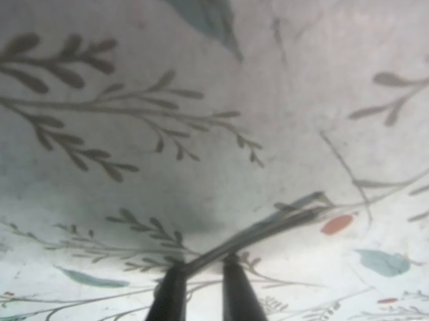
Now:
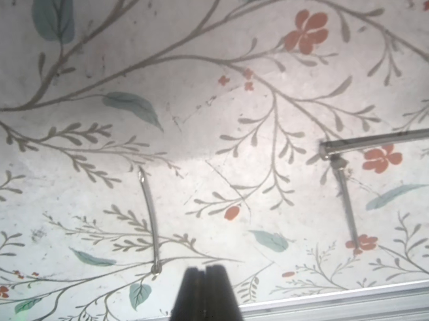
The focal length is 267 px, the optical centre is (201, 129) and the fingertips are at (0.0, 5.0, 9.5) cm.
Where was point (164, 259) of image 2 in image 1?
[204, 282]
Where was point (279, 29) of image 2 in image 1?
out of view
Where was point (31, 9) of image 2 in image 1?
out of view
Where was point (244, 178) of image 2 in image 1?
[386, 169]
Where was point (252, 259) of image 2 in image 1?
[342, 284]
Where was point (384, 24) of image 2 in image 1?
out of view
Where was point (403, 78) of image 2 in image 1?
out of view
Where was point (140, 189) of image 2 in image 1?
[175, 184]
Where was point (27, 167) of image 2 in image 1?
out of view
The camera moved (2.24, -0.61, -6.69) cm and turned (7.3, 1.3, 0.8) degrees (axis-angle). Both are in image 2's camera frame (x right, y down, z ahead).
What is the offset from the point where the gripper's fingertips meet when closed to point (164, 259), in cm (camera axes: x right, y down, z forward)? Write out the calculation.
Same point in image 1: (204, 282)
Lens distortion: small
Without the rotation = (204, 282) rotated by (-7.3, -1.3, -0.8) degrees = (201, 331)
Shift in y = 331 − 259 = 72 px
Pixels from centre = 331 − 129 = 202 px
Depth = (focal length × move down − pixels from centre × move ahead) ÷ shift = (267 × (-0.61) − 202 × (-6.69)) ÷ 72 = (-162.87 − (-1351.38)) ÷ 72 = 1188.51 ÷ 72 = 16.5 cm
Right of the camera ≈ -2.3 cm
Down from the camera ≈ 7.6 cm
Offset = (right, down, depth) − fingertips = (-2.3, 7.6, 16.5) − (0.0, 5.0, 9.5) = (-2.3, 2.6, 7.0) cm
Between the fingers? no
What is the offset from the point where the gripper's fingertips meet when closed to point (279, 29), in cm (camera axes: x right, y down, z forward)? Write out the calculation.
Same point in image 1: out of view, so can't triangulate
Depth ≈ 9.5 cm
Right of the camera ≈ 2.8 cm
Down from the camera ≈ -3.3 cm
Offset = (right, down, depth) − fingertips = (2.8, -3.3, 9.5) − (0.0, 5.0, 9.5) = (2.8, -8.3, 0.0) cm
Between the fingers? no
